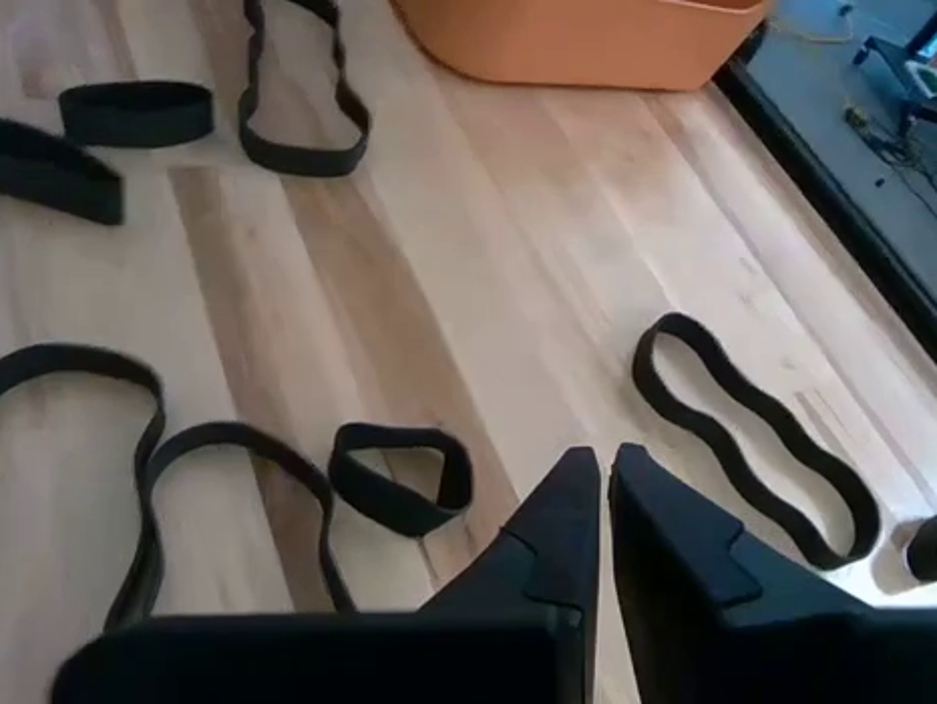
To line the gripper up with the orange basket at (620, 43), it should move 3.3 cm right and 9.9 cm up.
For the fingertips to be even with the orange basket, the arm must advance 35.3 cm.
